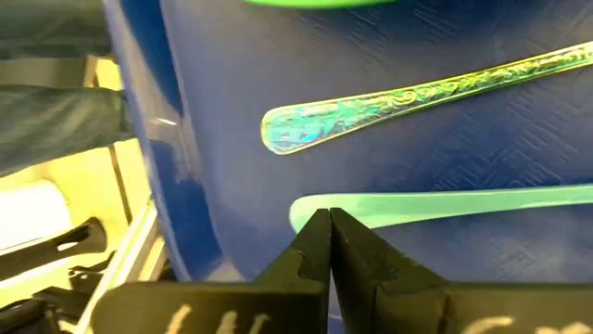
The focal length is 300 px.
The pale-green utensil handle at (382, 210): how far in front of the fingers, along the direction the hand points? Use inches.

0.3 inches

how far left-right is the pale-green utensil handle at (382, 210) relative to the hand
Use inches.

right: 0.9 inches

